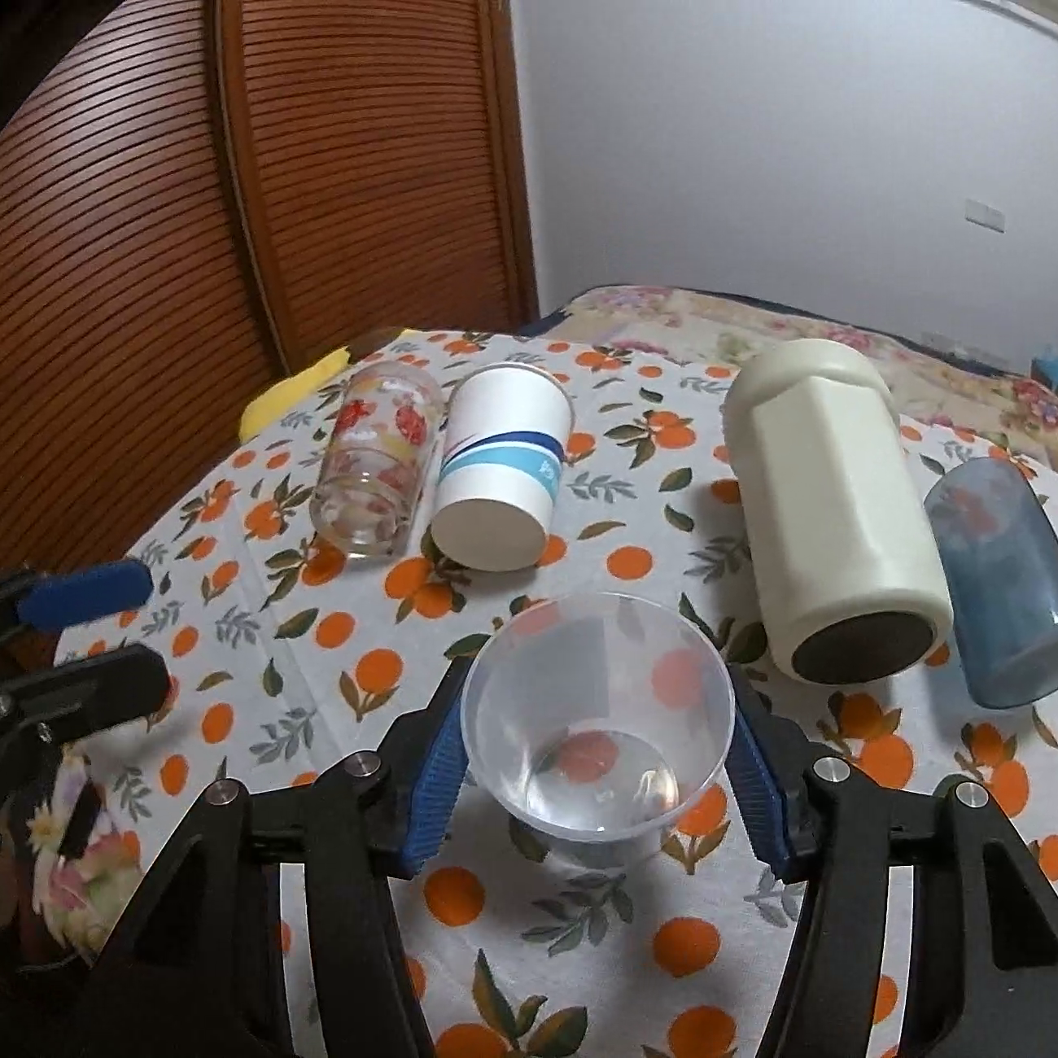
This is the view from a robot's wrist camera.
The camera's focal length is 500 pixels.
In image terms, the vertical direction the orange-print cloth seen at (294, 648) must move to reach the white paper cup is up.
Moving the orange-print cloth seen at (294, 648) over to the blue tumbler requires a horizontal shift in the frame to the right.
Seen from the camera, the offset of the blue tumbler seen at (1022, 622) from the white paper cup seen at (507, 417) is 0.20m right, 0.09m down and 0.09m back.
